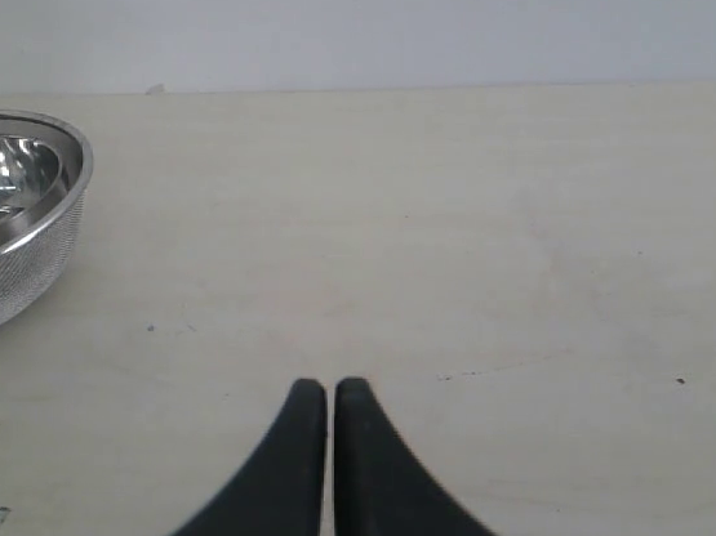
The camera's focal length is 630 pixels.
**Pixel (208, 239) vs pixel (151, 385): is the first one nearer the camera? Write 1 for yes and 0 for no.**
0

**From the camera, how far is pixel (359, 237)? [cm] A rough figure will do.**
44 cm from the camera.

**Would you say pixel (267, 255) is behind pixel (382, 125), depth-wise, from the camera's view? Write 1 for yes and 0 for no.**
0

**Which is nearer in depth, pixel (99, 433) or pixel (232, 160)?**
Pretty sure it's pixel (99, 433).

**How far does pixel (232, 160) sit from pixel (267, 255)? [cm] A rough figure will do.**
My estimate is 14 cm.

